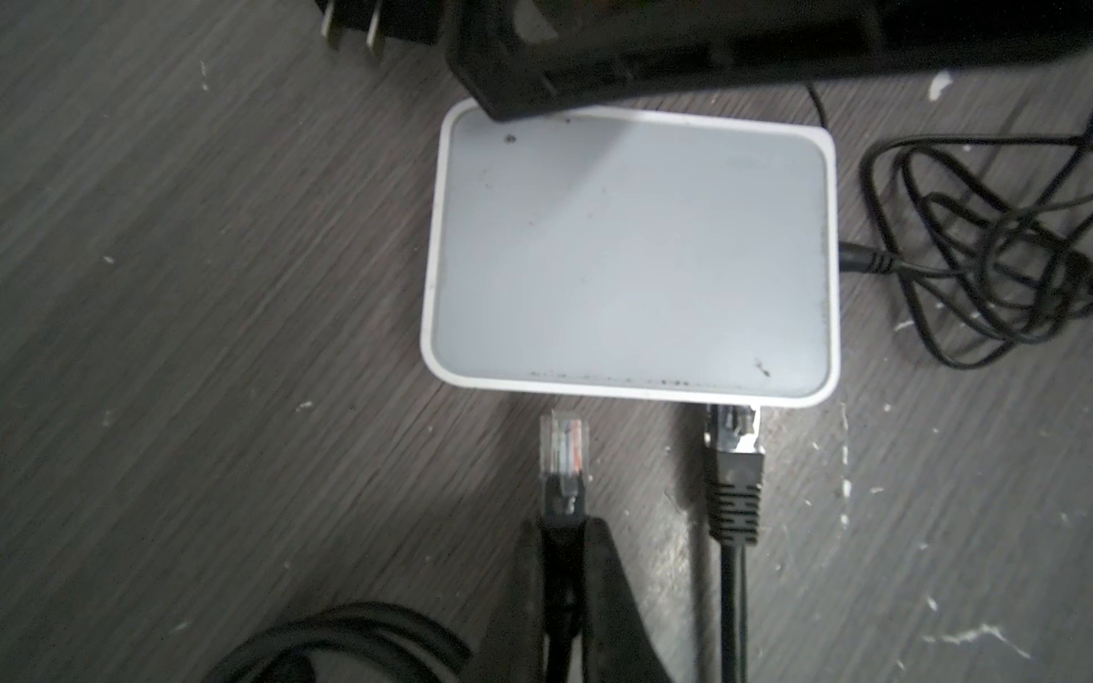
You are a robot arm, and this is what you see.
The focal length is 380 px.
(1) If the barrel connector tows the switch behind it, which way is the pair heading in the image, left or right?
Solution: right
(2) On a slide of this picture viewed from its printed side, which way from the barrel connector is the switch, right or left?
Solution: left
